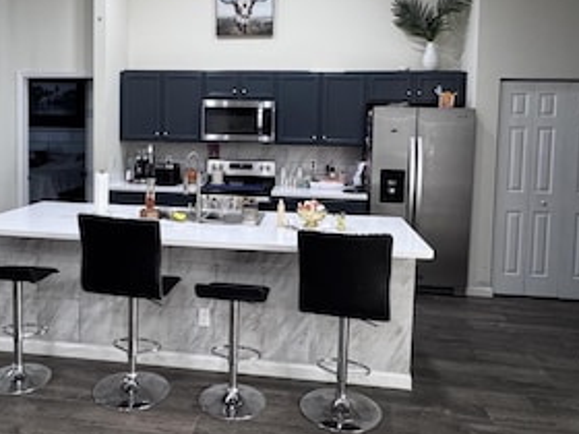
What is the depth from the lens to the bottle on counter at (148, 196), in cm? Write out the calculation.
Opposite edges: (154, 178), (148, 219)
Real size across the line of sight ≈ 26.4 cm
Apparent size = √((154 − 148)² + (219 − 178)²) = 41 px
Focal length ≈ 580 px
Distance from the camera = focal length × real size ÷ apparent size = 580 × 26.4 ÷ 41 = 373.5 cm
